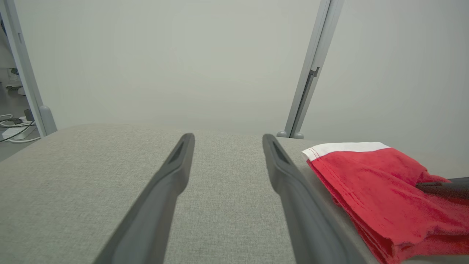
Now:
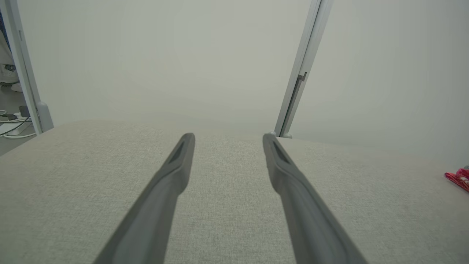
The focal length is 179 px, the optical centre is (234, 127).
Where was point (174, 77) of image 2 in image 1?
[177, 76]
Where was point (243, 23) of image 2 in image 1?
[250, 16]
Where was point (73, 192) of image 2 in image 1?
[64, 211]
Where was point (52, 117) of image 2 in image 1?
[55, 121]
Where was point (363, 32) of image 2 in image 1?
[380, 22]
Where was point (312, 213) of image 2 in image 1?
on the gripper
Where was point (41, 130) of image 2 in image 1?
[45, 134]
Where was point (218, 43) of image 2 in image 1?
[223, 38]
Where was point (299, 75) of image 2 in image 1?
[310, 70]
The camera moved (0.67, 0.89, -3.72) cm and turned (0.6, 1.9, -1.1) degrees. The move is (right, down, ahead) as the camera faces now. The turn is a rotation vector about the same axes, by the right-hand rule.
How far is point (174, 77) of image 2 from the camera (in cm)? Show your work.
Same point in image 1: (177, 76)
Lens distortion: small
Without the rotation = (177, 76) rotated by (-0.6, -1.9, 1.1) degrees = (172, 76)
Parallax in x = 172 - 174 = -2 px, too small to triangulate
Depth ~ 66.2 cm
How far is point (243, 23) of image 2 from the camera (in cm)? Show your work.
Same point in image 1: (250, 16)
Lens distortion: small
Without the rotation = (250, 16) rotated by (-0.6, -1.9, 1.1) degrees = (246, 19)
Parallax in y = 19 - 23 = -4 px, too small to triangulate
Depth ~ 58.8 cm
